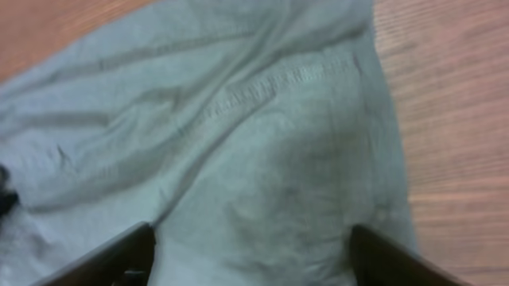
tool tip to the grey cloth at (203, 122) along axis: 17.0 cm
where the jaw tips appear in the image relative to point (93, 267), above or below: above
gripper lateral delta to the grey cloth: left 4.9 cm
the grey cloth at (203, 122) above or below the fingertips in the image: above
